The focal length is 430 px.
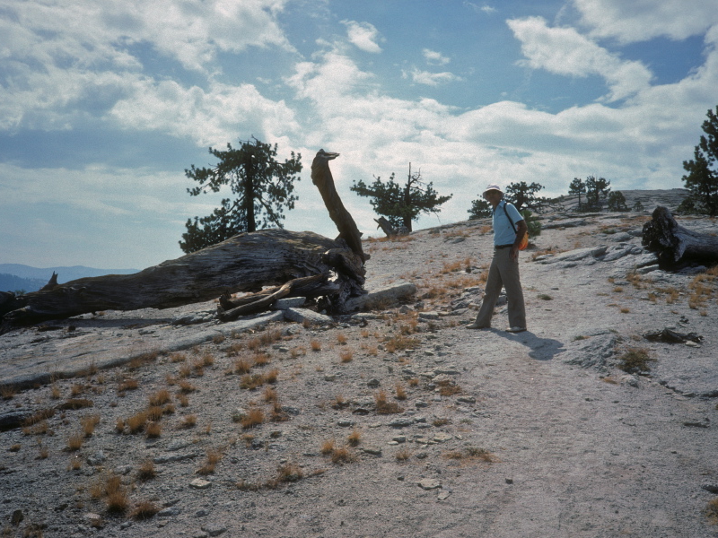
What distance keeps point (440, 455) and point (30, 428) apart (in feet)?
17.2

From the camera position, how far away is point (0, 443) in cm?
547

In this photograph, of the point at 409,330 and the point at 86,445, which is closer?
the point at 86,445

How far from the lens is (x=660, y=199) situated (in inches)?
2628

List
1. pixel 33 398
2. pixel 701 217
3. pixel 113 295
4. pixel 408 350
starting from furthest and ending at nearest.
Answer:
1. pixel 701 217
2. pixel 113 295
3. pixel 408 350
4. pixel 33 398

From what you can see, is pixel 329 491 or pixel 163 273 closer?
pixel 329 491

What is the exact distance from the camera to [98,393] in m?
7.04

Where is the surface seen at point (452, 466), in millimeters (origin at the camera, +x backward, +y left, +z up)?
(-4536, -991, -2088)

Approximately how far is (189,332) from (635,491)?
9.50 metres

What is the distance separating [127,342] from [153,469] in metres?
6.22

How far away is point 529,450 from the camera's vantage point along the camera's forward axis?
478cm

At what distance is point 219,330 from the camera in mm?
10358

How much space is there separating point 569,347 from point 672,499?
438 cm

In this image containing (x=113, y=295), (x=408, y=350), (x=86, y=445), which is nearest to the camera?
(x=86, y=445)

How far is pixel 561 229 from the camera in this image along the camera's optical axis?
31611mm

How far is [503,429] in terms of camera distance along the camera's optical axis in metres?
5.35

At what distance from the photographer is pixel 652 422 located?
5363 millimetres

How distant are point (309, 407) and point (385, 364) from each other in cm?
214

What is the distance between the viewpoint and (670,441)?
487 centimetres

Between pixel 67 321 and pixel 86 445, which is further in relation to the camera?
pixel 67 321

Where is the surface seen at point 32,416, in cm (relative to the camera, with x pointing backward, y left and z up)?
(-610, 445, -202)

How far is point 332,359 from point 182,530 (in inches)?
184

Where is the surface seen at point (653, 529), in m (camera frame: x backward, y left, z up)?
(-3.46, -2.41, -2.14)
